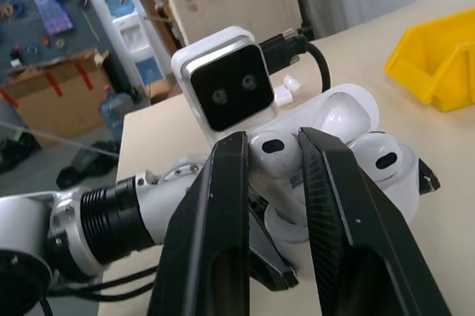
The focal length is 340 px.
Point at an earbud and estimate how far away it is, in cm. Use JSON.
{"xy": [377, 152], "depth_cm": 11.9}
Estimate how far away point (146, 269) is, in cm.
30.1
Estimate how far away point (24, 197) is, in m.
0.255
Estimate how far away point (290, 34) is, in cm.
21.5
